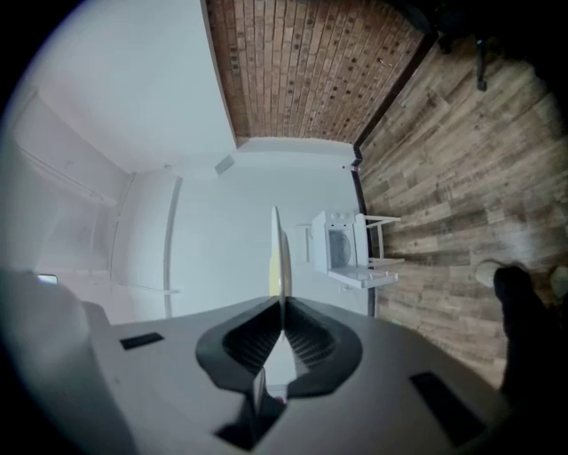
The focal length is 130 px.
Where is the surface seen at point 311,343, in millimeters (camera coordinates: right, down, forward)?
(16, 71, 67)

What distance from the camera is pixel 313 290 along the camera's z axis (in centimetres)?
112.4

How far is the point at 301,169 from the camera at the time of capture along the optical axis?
138.7 centimetres

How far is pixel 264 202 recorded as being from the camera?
1.264m

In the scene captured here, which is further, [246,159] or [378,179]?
[246,159]

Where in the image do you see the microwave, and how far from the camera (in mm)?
(342, 243), 1040 mm

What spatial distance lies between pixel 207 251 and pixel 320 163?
1.492 m

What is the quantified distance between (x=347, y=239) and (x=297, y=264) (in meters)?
0.474

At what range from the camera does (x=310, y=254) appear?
1.173 metres

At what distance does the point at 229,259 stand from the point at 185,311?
0.683 meters

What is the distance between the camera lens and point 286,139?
4.245ft

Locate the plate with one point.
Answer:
[278,254]

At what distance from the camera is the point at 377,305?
1.108 m

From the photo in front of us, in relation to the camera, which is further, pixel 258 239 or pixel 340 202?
pixel 340 202

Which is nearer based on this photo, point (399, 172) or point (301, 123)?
point (399, 172)

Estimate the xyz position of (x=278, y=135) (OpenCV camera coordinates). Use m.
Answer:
(-0.077, -0.987, 1.252)

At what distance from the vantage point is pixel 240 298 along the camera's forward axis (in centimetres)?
105.9

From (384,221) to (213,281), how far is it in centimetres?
158.2

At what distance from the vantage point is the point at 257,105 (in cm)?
89.7
